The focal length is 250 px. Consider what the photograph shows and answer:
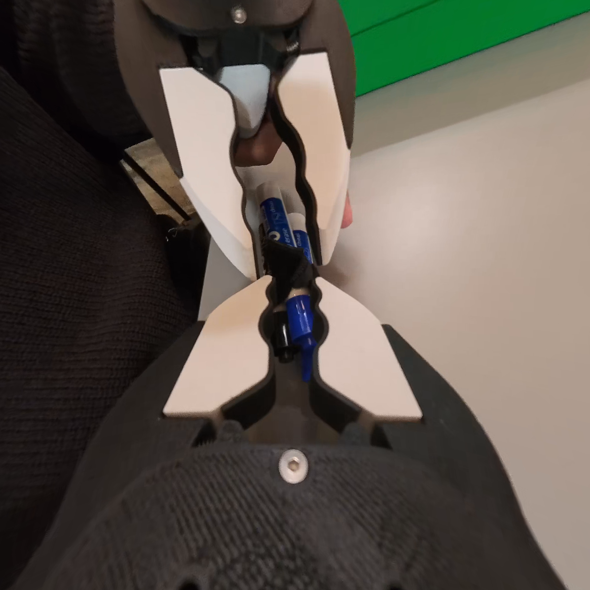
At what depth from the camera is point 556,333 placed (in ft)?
0.436

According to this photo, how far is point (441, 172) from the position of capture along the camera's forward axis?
192 mm

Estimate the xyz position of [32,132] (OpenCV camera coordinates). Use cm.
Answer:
(-21.4, -13.2, 20.2)

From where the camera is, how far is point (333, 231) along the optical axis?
126 mm

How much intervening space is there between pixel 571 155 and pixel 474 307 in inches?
5.19

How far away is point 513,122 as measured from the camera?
0.192 m

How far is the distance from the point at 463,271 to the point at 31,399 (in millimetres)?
278

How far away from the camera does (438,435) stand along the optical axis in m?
0.060

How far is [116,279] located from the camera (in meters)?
0.203

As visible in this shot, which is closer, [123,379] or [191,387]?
[191,387]

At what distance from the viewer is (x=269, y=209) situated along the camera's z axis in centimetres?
16.3

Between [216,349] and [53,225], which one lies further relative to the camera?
[53,225]

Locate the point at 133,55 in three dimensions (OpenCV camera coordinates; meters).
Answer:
(-0.063, -0.093, 0.096)

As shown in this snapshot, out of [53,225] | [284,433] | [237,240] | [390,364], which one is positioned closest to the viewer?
[390,364]

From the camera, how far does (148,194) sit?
1509 mm

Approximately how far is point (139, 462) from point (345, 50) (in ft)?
0.549

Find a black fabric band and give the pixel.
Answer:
[287, 268]

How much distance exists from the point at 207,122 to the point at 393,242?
0.447 feet
